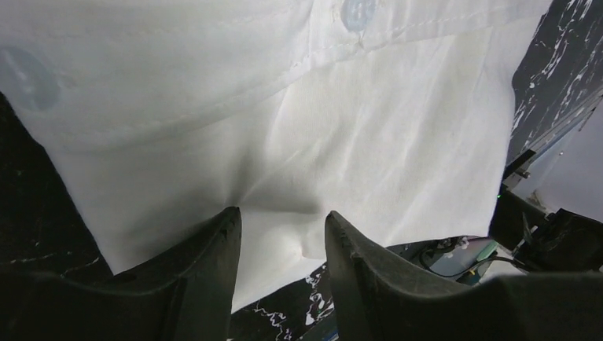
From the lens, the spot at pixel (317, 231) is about 0.187 m away.
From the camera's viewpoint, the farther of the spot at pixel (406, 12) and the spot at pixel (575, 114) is the spot at pixel (575, 114).
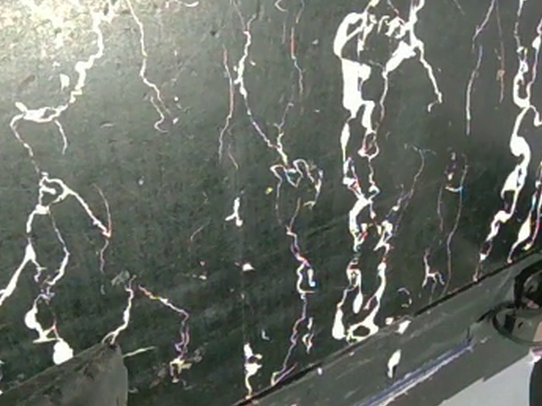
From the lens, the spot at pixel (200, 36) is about 0.279 m away.
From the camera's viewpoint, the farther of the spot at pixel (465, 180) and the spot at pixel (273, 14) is the spot at pixel (465, 180).
